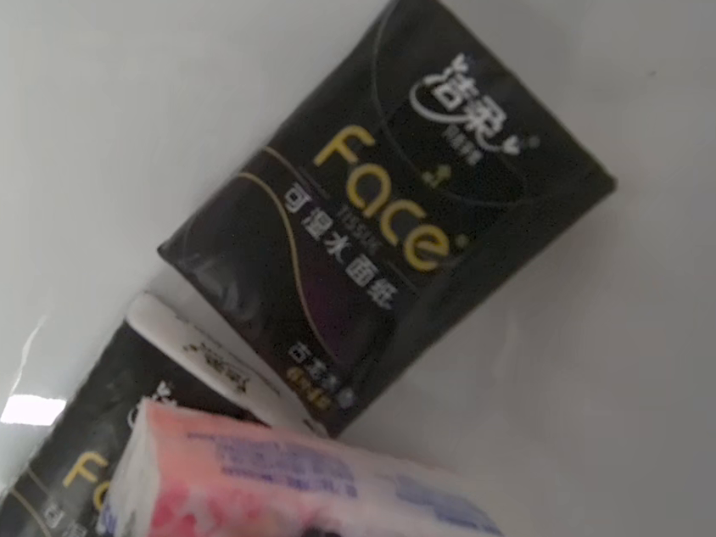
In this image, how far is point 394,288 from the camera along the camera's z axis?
0.10 m

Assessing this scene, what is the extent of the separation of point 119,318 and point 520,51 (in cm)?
9.6

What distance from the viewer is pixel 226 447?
89 millimetres

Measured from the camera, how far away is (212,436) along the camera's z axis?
9.0 cm

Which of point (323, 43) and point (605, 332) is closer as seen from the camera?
point (323, 43)

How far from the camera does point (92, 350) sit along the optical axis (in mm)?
116

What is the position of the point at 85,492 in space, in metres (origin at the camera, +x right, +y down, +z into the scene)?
(-0.052, 0.040, 0.102)

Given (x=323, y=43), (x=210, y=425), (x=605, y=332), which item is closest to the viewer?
(x=210, y=425)

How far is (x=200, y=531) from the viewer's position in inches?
3.13

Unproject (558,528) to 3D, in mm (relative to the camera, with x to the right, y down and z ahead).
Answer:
(41, 53, 142)

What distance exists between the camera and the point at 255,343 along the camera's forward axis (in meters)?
0.10

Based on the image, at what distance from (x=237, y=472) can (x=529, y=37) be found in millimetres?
93

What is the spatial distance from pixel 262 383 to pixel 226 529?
0.100 feet

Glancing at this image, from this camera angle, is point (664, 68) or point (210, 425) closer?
point (210, 425)

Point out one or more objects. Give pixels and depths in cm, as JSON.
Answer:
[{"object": "pink-white tissue packet", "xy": [388, 506], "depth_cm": 9.6}]

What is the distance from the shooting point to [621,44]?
4.86 inches

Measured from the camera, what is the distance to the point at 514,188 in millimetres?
102
